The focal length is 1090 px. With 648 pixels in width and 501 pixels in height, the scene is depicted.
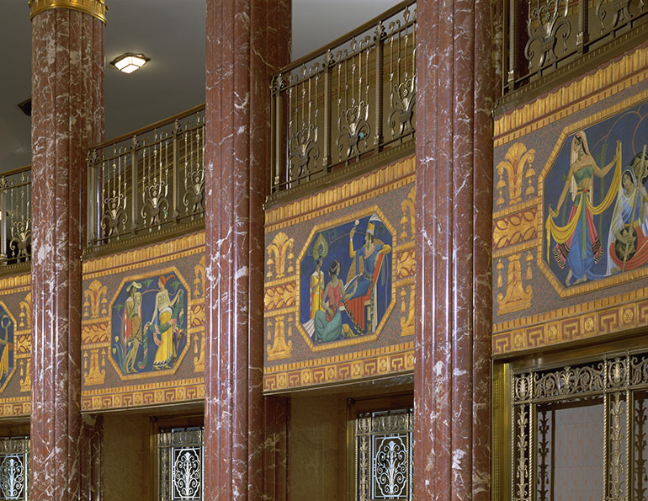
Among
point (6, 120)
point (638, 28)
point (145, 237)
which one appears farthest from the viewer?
point (6, 120)

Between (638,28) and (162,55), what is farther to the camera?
(162,55)

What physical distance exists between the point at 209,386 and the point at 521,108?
12.3 feet

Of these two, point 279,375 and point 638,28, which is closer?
point 638,28

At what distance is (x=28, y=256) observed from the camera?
37.1ft

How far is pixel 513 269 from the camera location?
6.12 m

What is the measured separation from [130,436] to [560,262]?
20.3 ft

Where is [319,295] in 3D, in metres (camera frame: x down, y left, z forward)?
(0.34, 0.03, 8.06)

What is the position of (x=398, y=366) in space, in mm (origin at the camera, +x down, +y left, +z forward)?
(756, -485, 7090)

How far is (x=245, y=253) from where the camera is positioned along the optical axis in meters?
8.63

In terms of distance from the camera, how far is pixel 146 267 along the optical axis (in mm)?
10000

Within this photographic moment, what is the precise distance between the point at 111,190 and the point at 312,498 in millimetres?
7497

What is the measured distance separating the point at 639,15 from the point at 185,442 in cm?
662

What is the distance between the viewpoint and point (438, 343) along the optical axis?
250 inches

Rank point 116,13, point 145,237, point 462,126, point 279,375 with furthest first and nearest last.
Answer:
point 116,13, point 145,237, point 279,375, point 462,126

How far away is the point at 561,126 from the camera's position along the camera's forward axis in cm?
588

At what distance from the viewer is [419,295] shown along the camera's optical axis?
21.6 feet

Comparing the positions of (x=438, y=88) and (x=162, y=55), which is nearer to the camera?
(x=438, y=88)

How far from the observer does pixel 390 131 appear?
1176 cm

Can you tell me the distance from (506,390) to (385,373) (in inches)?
46.0

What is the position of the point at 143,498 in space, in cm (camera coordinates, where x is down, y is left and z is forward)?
(244, 178, 1074)

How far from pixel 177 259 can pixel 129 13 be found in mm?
4009

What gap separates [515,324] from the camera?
6051mm
